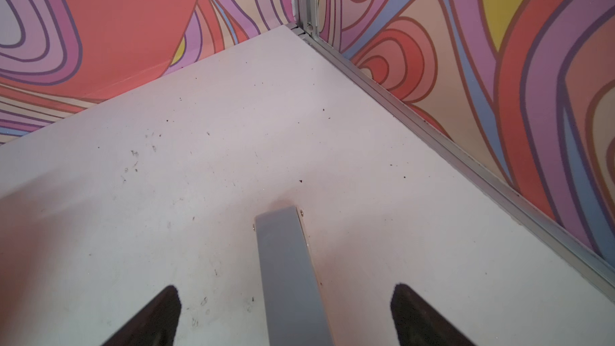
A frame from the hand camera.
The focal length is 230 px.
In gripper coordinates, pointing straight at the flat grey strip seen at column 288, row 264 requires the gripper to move down.
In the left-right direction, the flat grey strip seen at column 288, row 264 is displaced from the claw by 0.5 centimetres right.
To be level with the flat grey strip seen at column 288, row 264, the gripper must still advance 3.8 centimetres.
